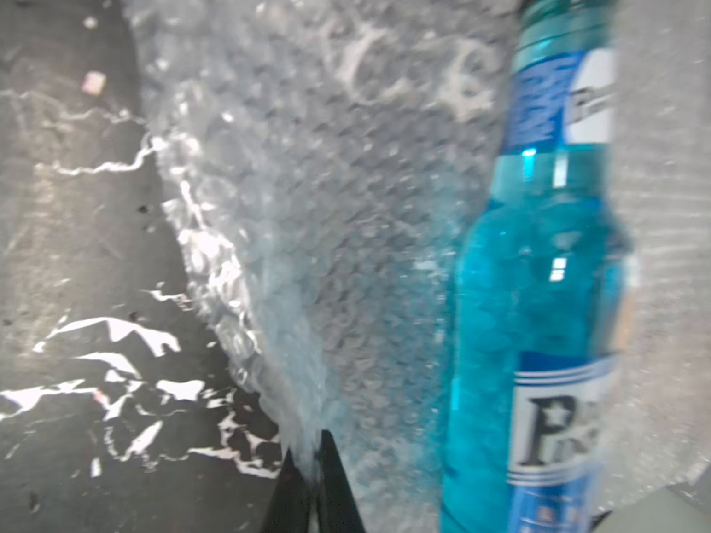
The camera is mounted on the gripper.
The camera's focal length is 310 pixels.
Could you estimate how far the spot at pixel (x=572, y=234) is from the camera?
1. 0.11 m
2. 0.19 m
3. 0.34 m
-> 1
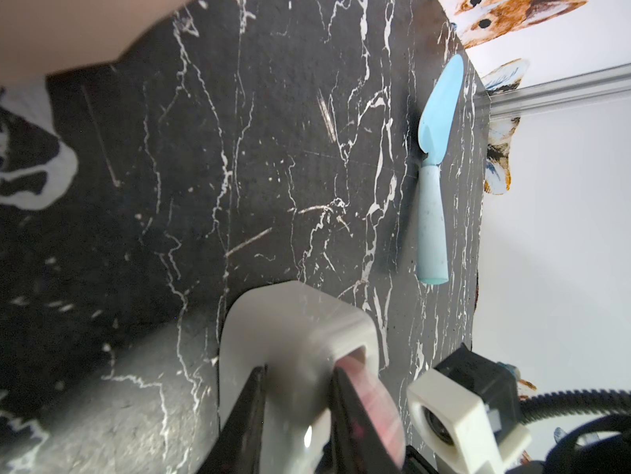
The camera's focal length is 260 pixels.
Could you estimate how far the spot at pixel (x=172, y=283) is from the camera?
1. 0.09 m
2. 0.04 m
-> 1
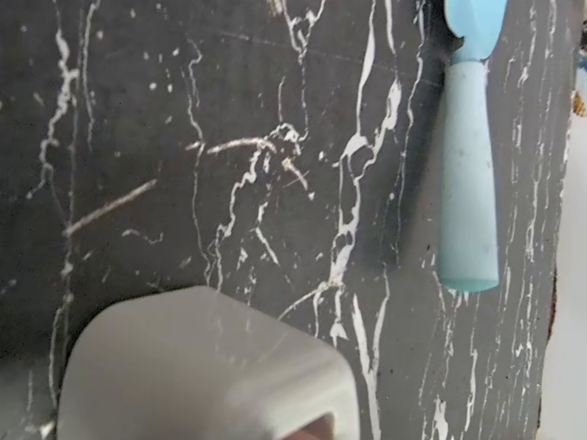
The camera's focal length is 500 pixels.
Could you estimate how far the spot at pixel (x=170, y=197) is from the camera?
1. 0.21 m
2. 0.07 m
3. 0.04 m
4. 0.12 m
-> 4
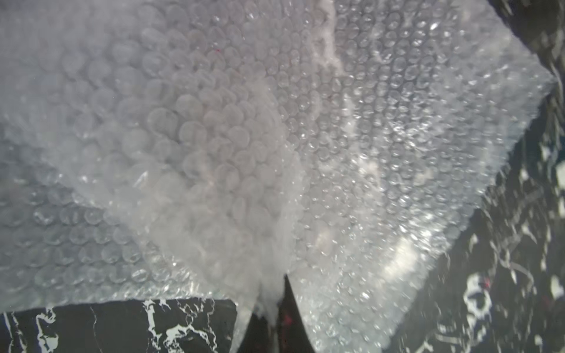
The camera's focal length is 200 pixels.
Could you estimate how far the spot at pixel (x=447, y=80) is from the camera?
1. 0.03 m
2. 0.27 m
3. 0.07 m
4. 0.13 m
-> 4
